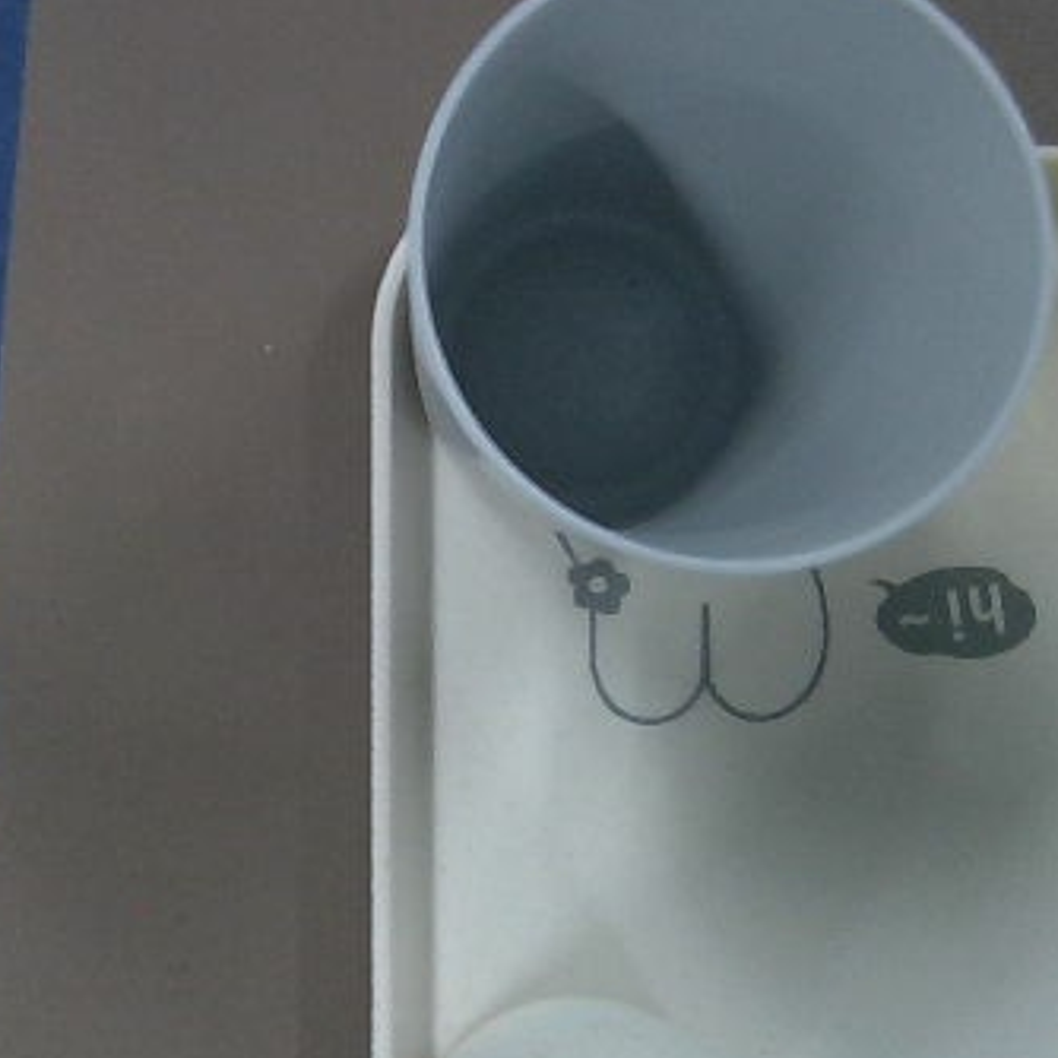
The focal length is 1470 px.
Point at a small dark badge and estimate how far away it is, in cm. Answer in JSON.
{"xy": [958, 612], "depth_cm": 25.8}
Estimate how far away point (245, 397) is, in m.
0.25
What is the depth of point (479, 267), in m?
0.25
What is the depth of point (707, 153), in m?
0.23
